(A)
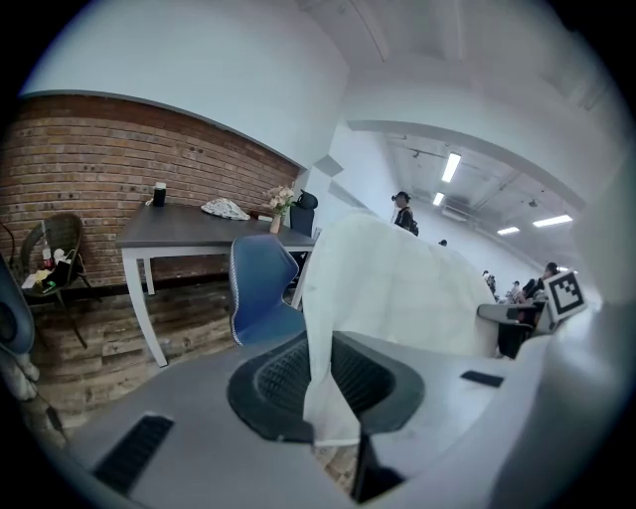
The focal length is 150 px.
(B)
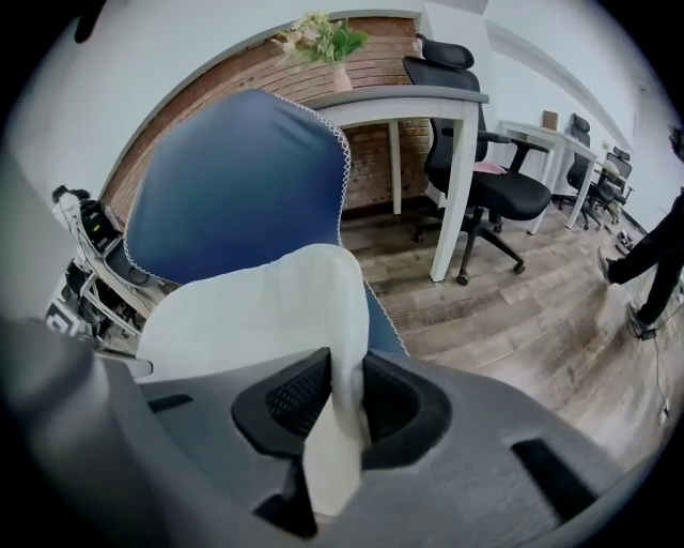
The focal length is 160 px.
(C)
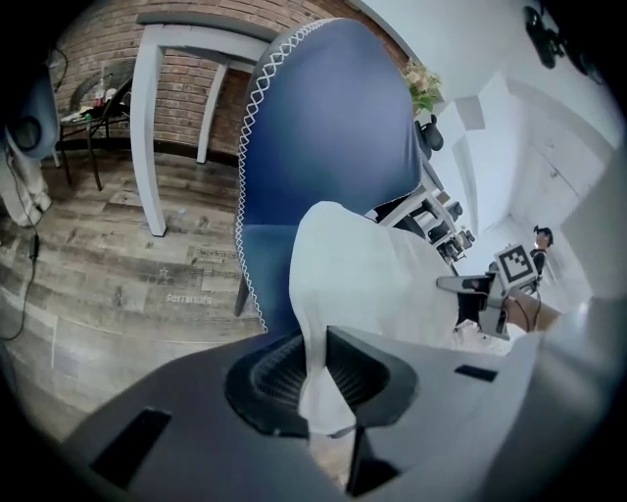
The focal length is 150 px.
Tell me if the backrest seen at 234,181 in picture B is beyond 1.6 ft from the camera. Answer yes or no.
No
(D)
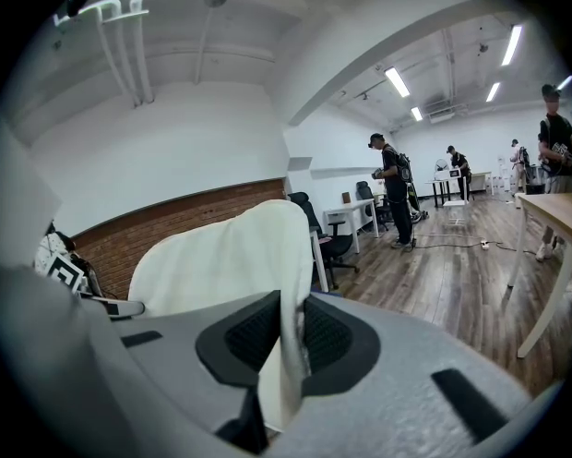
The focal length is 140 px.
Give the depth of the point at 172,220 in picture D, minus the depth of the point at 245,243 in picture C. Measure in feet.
4 ft
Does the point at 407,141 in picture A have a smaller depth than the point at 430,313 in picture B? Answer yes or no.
No
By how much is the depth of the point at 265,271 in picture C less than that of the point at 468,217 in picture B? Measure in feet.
2 ft
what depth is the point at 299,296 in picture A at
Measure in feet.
4 ft
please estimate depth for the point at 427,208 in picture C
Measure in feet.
4 ft
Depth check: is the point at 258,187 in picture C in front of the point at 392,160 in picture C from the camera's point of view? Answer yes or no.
Yes
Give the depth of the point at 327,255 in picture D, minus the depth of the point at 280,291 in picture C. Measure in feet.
4 ft
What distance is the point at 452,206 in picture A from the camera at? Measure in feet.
14 ft
